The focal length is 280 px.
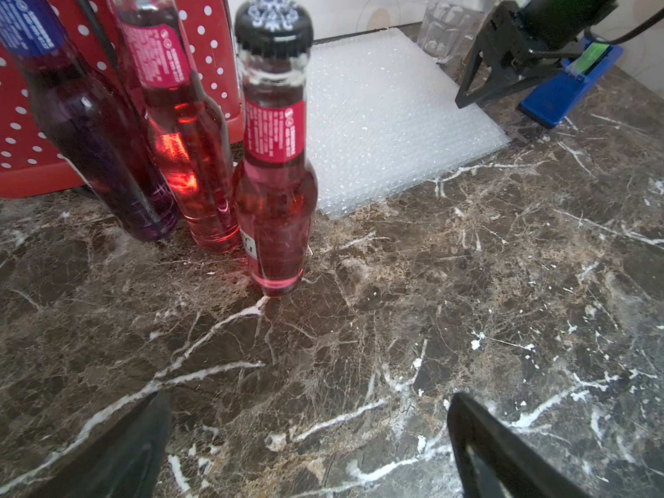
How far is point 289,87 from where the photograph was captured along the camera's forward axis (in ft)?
0.345

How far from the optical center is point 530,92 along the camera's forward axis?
0.496 metres

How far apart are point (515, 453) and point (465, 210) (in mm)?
325

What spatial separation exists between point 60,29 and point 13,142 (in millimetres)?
157

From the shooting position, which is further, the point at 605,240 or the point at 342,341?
the point at 605,240

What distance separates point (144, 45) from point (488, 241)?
357mm

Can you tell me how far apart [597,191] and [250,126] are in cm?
49.3

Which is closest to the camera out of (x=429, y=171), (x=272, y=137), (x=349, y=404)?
(x=272, y=137)

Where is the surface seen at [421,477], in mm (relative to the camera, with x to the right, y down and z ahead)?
(69, 169, 227)

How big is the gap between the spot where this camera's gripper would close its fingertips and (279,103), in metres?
0.106

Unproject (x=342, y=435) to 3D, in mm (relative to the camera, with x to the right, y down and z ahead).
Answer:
(7, 143, 229)

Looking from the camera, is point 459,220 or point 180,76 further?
point 459,220

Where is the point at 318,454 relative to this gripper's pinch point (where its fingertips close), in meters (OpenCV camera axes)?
(-0.003, 0.102, 0.125)

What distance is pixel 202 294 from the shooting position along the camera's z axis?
0.257 m

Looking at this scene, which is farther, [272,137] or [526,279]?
[526,279]

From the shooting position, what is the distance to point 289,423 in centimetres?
22.5

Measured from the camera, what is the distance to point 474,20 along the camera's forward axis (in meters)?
0.463

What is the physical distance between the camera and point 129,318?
0.775 feet

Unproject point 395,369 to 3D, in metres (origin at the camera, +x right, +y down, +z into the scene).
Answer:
(0.056, 0.103, 0.259)

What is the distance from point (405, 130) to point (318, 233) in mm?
201

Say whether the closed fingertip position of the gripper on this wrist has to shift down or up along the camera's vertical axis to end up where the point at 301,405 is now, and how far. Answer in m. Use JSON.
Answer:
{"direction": "down", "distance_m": 0.073}

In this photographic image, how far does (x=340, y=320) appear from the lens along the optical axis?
0.270m

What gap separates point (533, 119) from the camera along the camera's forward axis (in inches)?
18.30

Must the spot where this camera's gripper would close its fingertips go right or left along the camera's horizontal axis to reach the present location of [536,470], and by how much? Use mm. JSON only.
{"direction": "right", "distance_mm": 54}

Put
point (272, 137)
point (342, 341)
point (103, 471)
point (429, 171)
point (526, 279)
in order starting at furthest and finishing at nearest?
point (429, 171)
point (526, 279)
point (342, 341)
point (272, 137)
point (103, 471)

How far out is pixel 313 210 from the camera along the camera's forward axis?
0.569 ft
